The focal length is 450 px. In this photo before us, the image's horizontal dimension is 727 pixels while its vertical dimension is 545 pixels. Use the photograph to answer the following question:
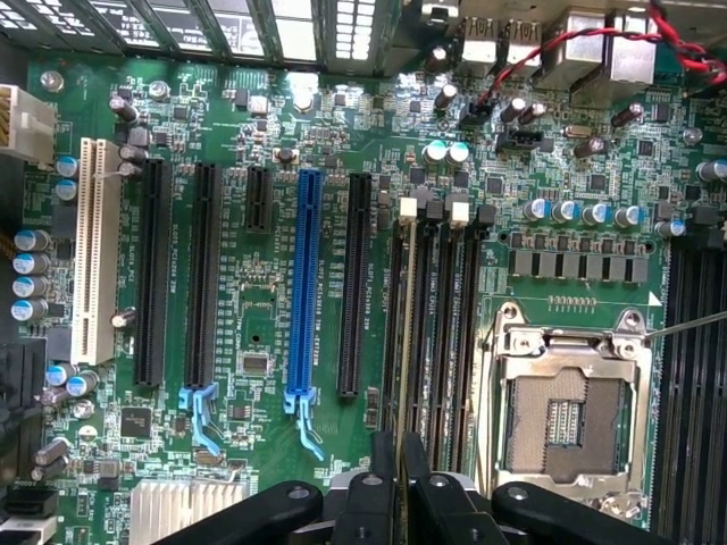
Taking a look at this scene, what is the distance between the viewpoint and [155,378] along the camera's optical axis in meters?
0.178

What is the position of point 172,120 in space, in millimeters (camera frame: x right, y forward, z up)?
(-79, 183, 65)

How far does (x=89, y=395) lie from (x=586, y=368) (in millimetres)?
211

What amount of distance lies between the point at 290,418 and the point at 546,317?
12.0 cm

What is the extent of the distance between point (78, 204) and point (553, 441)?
0.218 meters

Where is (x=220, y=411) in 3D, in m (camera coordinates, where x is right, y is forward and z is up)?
(-0.060, 0.188, -0.057)

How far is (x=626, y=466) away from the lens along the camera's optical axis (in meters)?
0.197

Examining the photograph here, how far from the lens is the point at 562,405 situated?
19.5 centimetres

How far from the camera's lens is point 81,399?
0.184 meters

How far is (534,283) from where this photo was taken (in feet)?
0.639

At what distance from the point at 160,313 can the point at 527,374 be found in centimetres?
15.6

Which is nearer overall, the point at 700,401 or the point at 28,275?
the point at 28,275

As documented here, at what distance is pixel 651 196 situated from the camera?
0.646ft

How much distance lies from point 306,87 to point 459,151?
69 millimetres

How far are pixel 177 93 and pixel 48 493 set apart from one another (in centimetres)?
17.3

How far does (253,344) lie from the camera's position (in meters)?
0.188

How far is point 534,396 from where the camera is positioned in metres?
0.193

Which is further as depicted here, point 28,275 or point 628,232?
point 628,232

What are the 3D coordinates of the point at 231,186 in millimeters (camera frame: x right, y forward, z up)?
(-55, 186, 38)

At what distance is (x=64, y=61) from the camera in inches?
7.06
